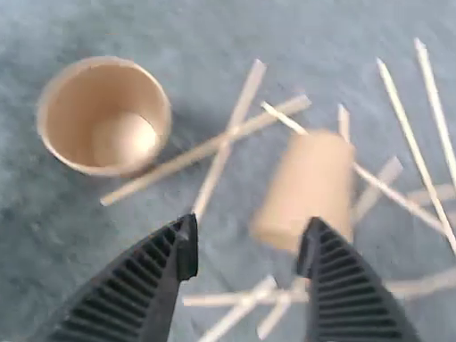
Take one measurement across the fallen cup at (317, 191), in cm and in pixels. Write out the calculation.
Actual span ≈ 6.4 cm
Opposite edges: (268, 190), (351, 192)
Span in pixels = √((351 - 268)² + (192 - 190)²) = 83 px
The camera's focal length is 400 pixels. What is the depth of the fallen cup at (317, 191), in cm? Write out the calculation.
Distance = focal length · actual span / span in pixels = 400 · 6.4 / 83 = 30.8 cm
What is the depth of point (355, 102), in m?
0.380
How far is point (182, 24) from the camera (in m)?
0.366
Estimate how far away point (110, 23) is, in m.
0.354
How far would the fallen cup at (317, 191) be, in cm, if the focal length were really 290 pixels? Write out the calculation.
Distance = focal length · actual span / span in pixels = 290 · 6.4 / 83 = 22.4 cm
